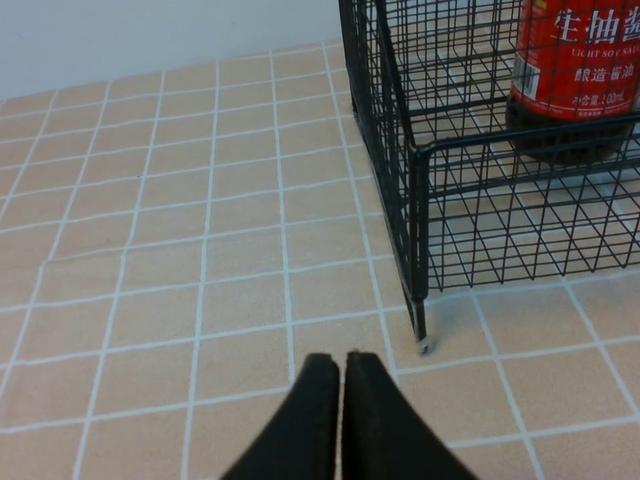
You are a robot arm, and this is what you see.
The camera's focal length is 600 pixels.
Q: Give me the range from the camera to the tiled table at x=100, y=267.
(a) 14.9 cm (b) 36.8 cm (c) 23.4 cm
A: b
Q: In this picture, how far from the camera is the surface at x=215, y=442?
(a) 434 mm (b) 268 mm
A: b
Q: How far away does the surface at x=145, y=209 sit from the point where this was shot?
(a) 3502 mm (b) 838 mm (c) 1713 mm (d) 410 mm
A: d
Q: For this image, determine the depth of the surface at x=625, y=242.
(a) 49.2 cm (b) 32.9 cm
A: b
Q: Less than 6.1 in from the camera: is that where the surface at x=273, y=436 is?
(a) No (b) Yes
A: b
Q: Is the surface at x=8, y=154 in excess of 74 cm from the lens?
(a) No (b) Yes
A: a
